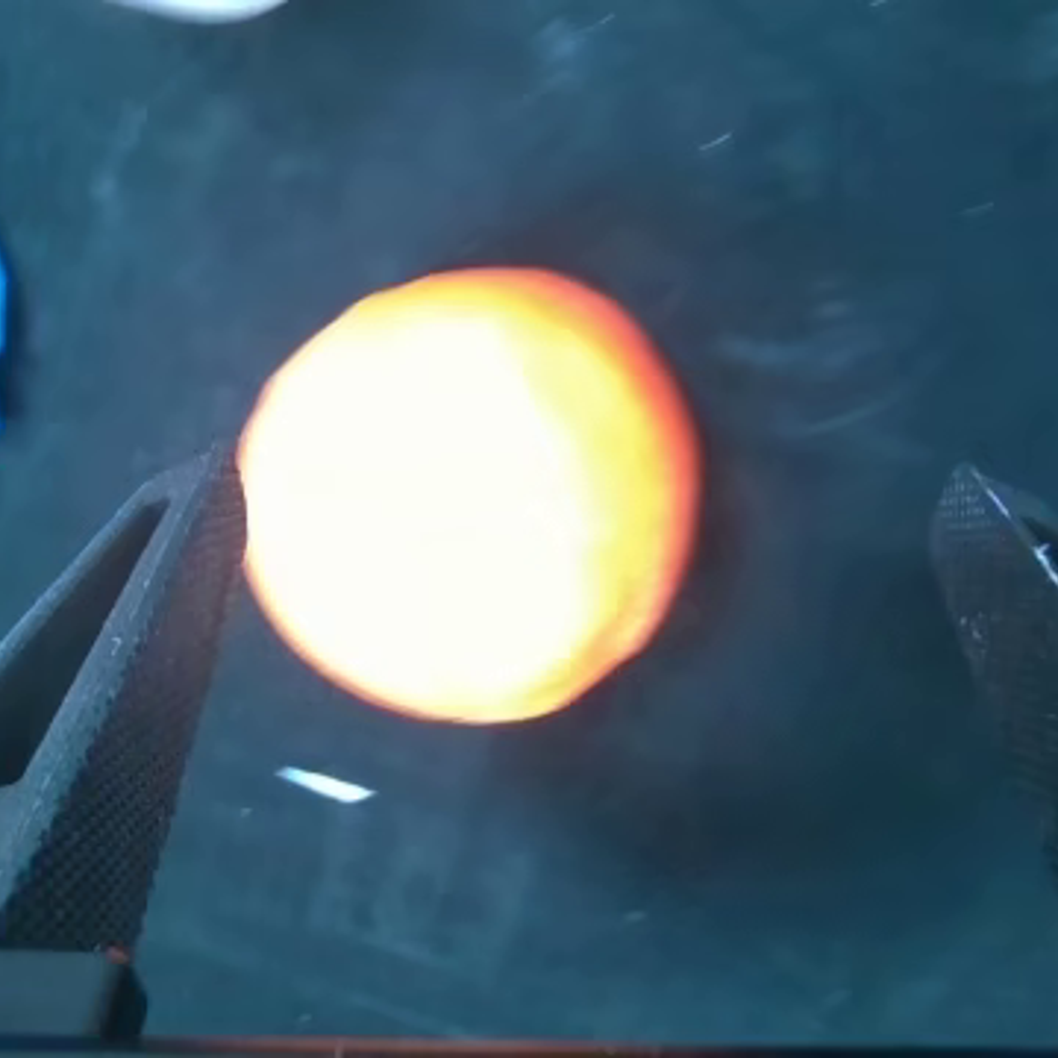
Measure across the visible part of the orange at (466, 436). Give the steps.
True size ≈ 7.0 cm
Edge pixels: (457, 270), (484, 722)
Size in pixels = sqrt((484 - 457)^2 + (722 - 270)^2) = 453 px
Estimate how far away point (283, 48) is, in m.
0.164
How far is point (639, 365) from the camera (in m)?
0.144
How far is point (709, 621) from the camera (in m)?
0.194
